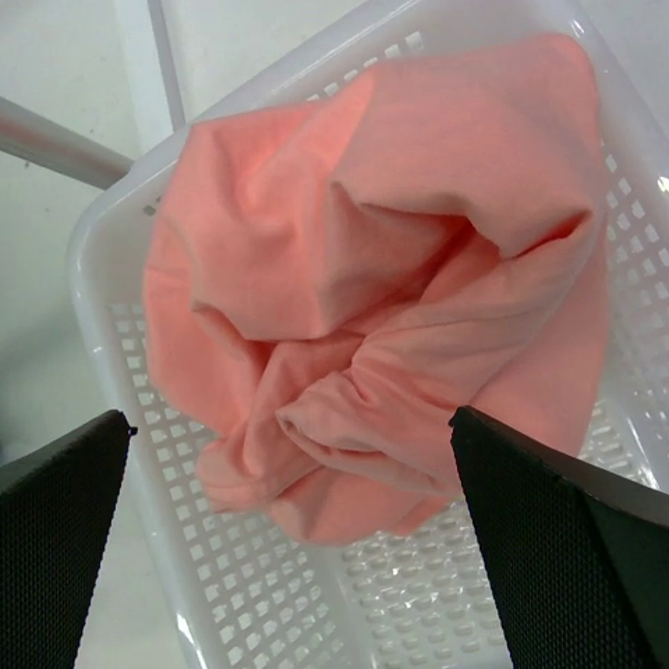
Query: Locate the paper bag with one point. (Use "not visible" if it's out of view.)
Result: not visible
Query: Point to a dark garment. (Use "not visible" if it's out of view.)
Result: not visible
